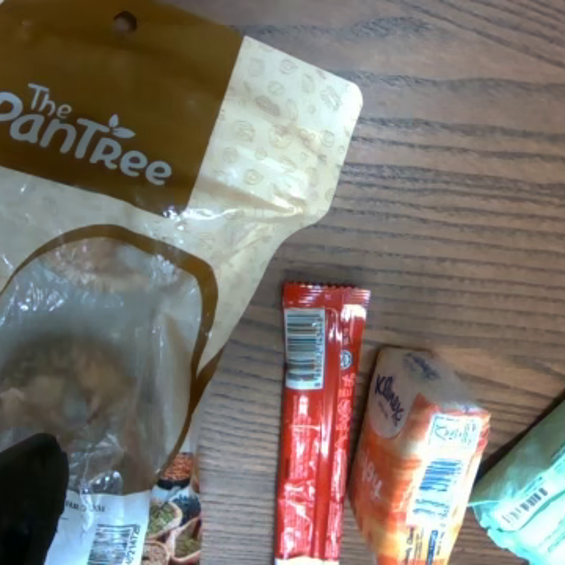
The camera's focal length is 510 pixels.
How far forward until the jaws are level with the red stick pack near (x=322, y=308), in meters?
The red stick pack near (x=322, y=308) is 0.101 m ahead.
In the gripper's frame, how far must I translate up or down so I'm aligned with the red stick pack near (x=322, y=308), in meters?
In the gripper's frame, the vertical correction needed to align with the red stick pack near (x=322, y=308) is 0.022 m down.
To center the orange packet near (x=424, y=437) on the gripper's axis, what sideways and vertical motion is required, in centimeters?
To center the orange packet near (x=424, y=437) on the tool axis, the gripper moves 3.4 cm right and 4.9 cm down.
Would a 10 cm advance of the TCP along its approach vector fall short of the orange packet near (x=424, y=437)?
No
